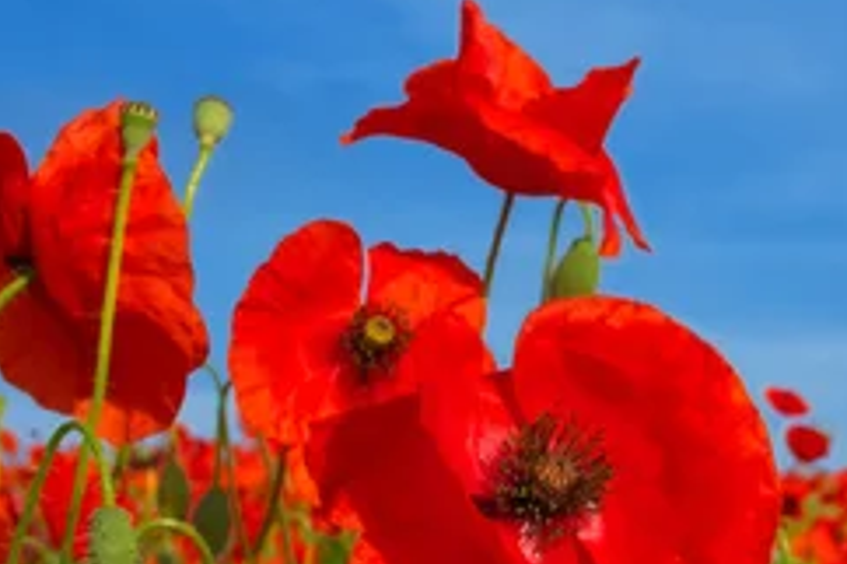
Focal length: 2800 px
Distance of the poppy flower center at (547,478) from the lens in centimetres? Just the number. 42
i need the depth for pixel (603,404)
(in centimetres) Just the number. 41
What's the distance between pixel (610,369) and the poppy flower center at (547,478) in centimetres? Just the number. 2
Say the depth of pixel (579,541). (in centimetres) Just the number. 41
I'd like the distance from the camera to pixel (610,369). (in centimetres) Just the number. 41
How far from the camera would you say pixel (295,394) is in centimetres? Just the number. 45
